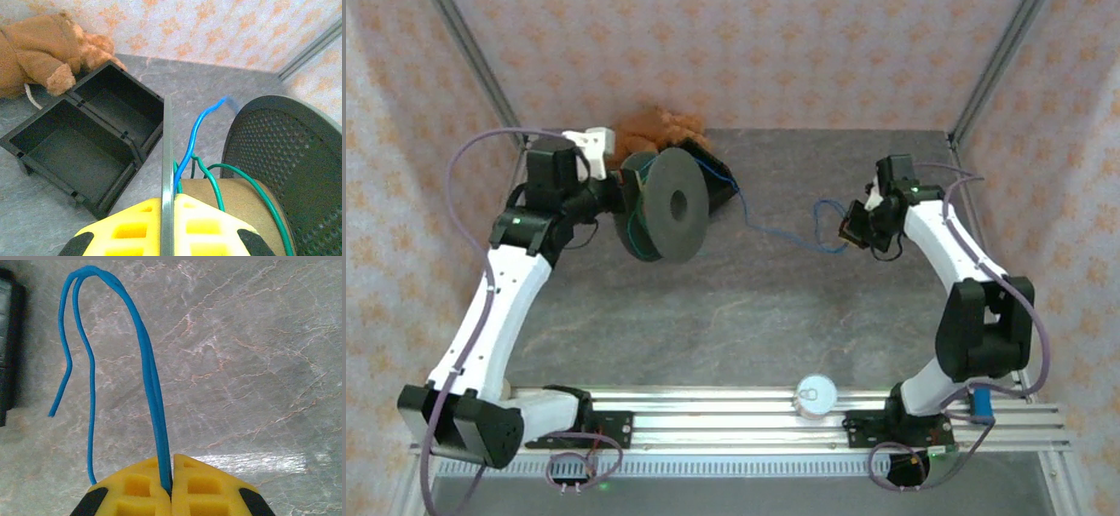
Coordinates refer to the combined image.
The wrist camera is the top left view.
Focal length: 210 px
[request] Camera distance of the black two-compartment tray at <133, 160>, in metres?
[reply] Approximately 0.373 m
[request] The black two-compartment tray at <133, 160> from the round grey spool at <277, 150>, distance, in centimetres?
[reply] Approximately 25.2 cm
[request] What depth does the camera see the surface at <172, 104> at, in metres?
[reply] Approximately 0.537 m
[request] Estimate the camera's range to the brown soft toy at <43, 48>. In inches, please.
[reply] Approximately 13.5 in
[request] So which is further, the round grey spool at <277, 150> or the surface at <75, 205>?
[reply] The surface at <75, 205>
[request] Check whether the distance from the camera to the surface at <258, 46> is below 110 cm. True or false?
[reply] True
